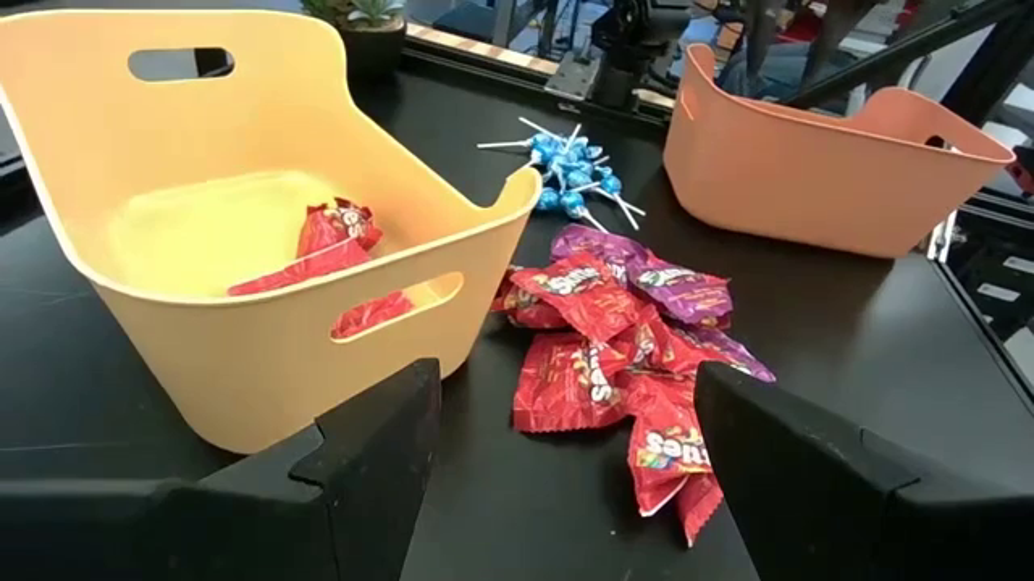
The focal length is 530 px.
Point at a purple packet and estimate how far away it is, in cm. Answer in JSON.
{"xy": [579, 239], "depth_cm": 39.2}
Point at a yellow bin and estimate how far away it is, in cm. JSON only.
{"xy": [181, 167], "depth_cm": 36.2}
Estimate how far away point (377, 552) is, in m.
0.074
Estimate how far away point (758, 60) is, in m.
0.478
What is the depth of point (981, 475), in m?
0.327
